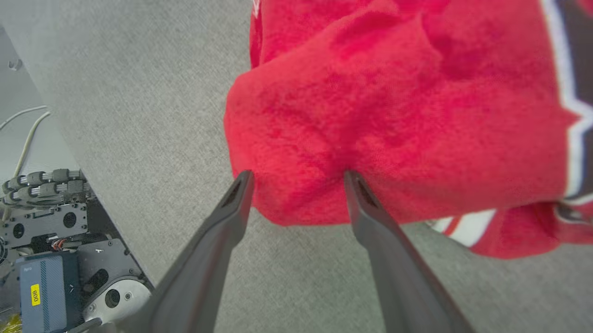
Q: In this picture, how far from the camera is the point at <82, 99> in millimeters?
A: 161
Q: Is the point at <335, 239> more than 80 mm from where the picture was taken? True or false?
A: True.
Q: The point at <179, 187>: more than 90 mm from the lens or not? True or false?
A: True.
